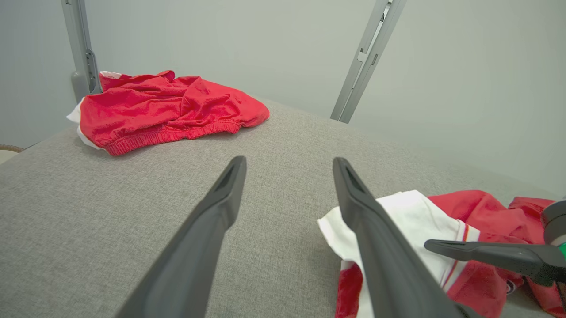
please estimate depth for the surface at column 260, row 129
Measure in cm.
Its depth is about 36.0 cm.
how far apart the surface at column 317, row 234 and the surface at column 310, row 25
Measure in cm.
My estimate is 65.4 cm.
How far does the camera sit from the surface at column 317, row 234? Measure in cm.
Maybe 22.6 cm.
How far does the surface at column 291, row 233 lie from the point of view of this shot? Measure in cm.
About 22.0 cm from the camera.
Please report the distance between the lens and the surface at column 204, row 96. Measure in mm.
I'd estimate 351 mm.
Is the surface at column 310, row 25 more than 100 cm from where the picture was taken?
no
